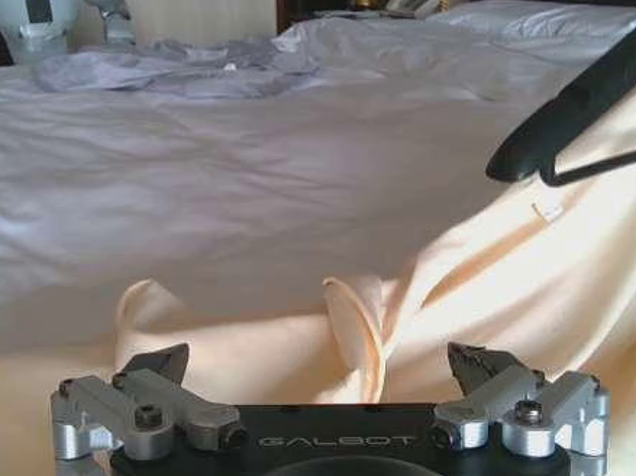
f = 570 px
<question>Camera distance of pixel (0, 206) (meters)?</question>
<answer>Approx. 0.610 meters</answer>
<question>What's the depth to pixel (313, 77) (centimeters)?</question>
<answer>Approx. 124.3 centimeters</answer>
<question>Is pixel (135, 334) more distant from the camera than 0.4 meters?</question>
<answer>No</answer>
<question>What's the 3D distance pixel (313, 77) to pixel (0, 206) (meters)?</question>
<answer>Approx. 0.786 meters</answer>
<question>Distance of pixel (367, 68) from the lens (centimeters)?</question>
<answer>Approx. 137.7 centimeters</answer>
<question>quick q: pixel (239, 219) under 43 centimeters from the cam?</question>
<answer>No</answer>
